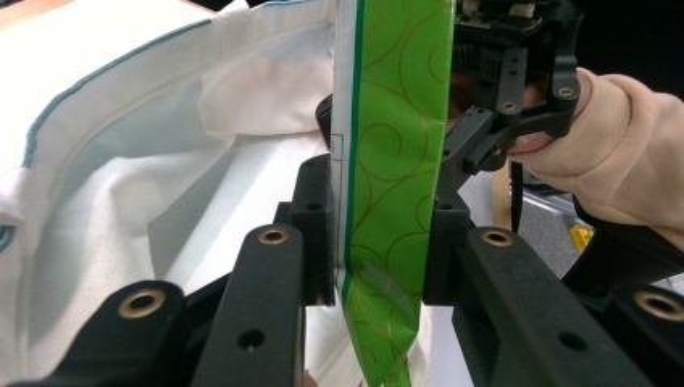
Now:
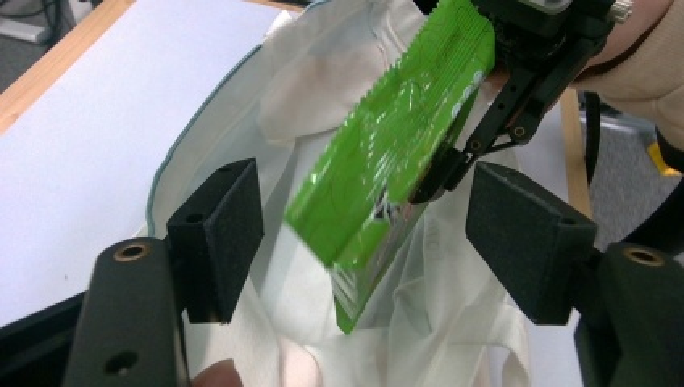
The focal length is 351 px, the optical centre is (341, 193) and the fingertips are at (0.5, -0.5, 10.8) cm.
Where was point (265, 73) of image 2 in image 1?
[211, 51]
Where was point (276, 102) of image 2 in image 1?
[220, 90]
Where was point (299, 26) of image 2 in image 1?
[253, 17]
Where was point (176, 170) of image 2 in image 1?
[84, 108]
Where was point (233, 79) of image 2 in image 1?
[173, 41]
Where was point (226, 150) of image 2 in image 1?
[153, 119]
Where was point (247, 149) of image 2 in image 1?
[179, 129]
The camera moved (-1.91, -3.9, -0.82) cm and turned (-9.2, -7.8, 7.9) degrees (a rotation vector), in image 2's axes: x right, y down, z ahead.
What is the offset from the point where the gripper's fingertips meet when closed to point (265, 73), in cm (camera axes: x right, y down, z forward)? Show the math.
In image 1: (211, 51)
Lens distortion: small
With the camera's turn undone = (211, 51) rotated by (9.2, 7.8, -7.9) degrees = (233, 6)
Disparity in y = 6 − 73 = -67 px
Pixels from centre = 6 − 193 = -187 px
Depth = (focal length × move down − pixels from centre × move ahead) / disparity = (351 × (-3.9) − (-187) × (-0.82)) / (-67) = (-1368.9 − 153.34) / (-67) = -1522.24 / (-67) = 22.7 cm
Right of the camera = (x − centre x) × depth / focal length = (265 − 341) × 22.7 / 351 = -4.9 cm
Down from the camera = (y − centre y) × depth / focal length = (73 − 193) × 22.7 / 351 = -7.8 cm
Offset = (right, down, depth) − fingertips = (-4.9, -7.8, 22.7) − (0.5, -0.5, 10.8) = (-5.4, -7.3, 11.9) cm
If I closed now, would that point be between the fingertips? no
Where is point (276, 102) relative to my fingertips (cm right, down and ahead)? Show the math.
In image 1: (220, 90)
Lens distortion: small
With the camera's turn undone = (220, 90) rotated by (9.2, 7.8, -7.9) degrees = (249, 46)
Disparity in y = 46 − 102 = -56 px
Pixels from centre = 46 − 193 = -147 px
Depth = (focal length × move down − pixels from centre × move ahead) / disparity = (351 × (-3.9) − (-147) × (-0.82)) / (-56) = (-1368.9 − 120.54) / (-56) = -1489.44 / (-56) = 26.6 cm
Right of the camera = (x − centre x) × depth / focal length = (276 − 341) × 26.6 / 351 = -4.9 cm
Down from the camera = (y − centre y) × depth / focal length = (102 − 193) × 26.6 / 351 = -6.9 cm
Offset = (right, down, depth) − fingertips = (-4.9, -6.9, 26.6) − (0.5, -0.5, 10.8) = (-5.4, -6.4, 15.8) cm
If I closed now, would that point be between the fingertips? no
